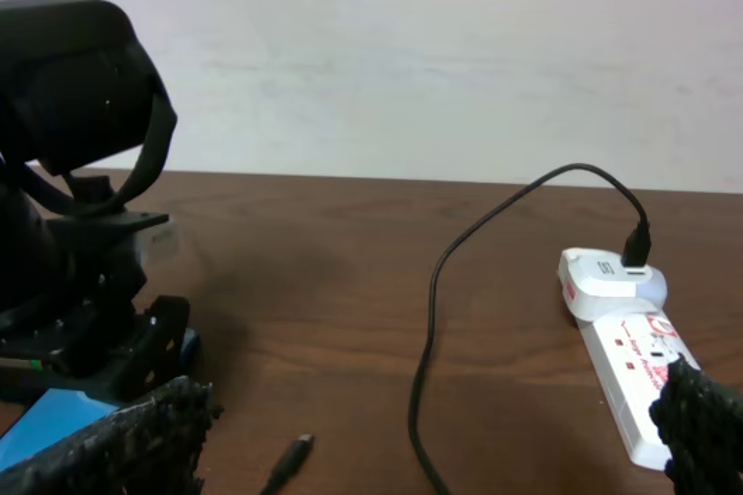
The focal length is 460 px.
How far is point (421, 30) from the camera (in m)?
0.522
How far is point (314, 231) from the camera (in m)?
0.494
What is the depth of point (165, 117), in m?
0.216
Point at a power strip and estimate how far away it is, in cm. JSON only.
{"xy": [614, 296], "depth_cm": 32.6}
